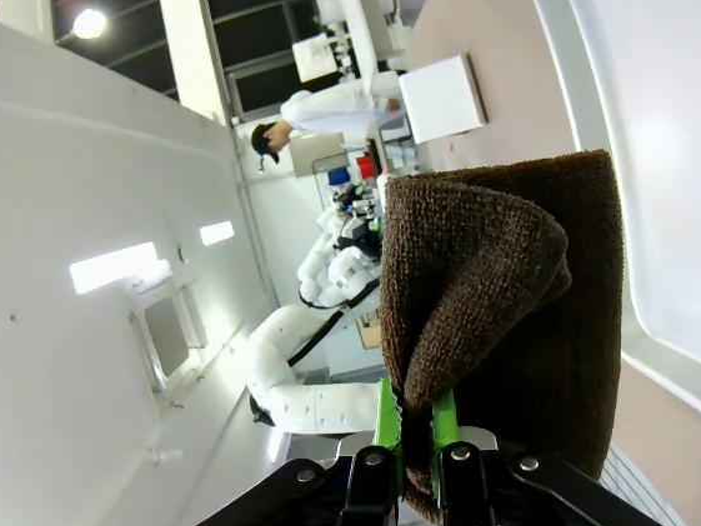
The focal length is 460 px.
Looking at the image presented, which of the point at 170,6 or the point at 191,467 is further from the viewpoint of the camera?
the point at 170,6

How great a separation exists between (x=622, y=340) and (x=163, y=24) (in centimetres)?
610.6

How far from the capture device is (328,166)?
5.911 meters

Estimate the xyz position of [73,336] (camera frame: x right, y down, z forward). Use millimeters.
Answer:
(-1354, 358, 1929)

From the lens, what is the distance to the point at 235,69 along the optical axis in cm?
550.8

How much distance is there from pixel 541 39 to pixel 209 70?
557.7 cm

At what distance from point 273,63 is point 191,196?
259.3 centimetres

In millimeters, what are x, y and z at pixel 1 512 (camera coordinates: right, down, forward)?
(-1270, 920, 1131)

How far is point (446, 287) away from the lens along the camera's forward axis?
0.123 m

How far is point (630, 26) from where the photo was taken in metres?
0.235

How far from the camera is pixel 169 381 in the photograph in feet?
9.119

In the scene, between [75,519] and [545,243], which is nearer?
[545,243]

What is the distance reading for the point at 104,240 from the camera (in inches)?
95.81

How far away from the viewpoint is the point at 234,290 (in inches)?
179.00

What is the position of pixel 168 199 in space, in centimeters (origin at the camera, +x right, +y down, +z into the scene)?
(-147.1, -52.3, 346.7)

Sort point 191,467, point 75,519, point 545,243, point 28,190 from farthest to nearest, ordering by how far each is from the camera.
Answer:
point 191,467, point 28,190, point 75,519, point 545,243

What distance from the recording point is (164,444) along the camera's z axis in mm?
2469

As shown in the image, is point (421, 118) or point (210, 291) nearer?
point (421, 118)

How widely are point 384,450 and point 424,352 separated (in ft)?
0.103

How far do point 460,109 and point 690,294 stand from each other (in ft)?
1.411

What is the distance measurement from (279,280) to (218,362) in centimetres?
223.4

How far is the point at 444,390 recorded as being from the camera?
0.119 meters

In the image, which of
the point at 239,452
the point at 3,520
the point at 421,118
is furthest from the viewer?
the point at 239,452
